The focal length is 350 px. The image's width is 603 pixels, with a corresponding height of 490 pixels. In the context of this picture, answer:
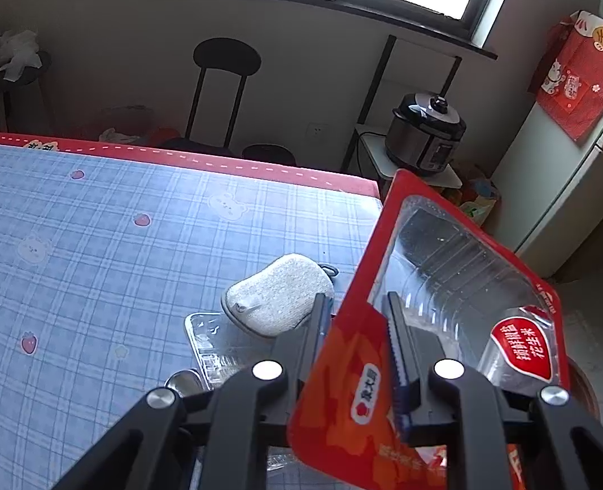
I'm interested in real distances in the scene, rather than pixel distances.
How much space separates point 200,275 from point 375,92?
1245 millimetres

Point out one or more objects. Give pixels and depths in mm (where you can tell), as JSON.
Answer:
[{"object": "blue checked tablecloth", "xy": [72, 252], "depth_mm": 423}, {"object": "pressure cooker", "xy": [425, 129], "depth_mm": 1126}, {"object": "clear plastic tray", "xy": [219, 348]}, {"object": "clear plastic window", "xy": [445, 308]}]

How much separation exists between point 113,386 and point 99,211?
279 mm

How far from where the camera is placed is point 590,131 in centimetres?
100.0

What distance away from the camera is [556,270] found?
1.62 meters

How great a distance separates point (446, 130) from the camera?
3.662 feet

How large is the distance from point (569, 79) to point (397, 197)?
1.61m

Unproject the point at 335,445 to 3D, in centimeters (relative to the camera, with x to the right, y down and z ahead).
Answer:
(0.7, 5.1, 7.7)

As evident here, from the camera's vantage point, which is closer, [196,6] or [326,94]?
[196,6]

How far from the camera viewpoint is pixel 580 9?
995 millimetres

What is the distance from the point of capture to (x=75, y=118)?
4.008ft

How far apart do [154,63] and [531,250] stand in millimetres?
1868

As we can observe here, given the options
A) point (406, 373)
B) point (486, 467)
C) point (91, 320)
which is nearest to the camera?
point (486, 467)

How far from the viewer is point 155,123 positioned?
4.330 feet

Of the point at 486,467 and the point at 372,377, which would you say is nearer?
the point at 486,467

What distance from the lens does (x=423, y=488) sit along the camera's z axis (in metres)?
0.08

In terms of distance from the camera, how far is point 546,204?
1.27 m

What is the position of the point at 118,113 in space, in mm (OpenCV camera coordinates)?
(-790, -522, 1242)
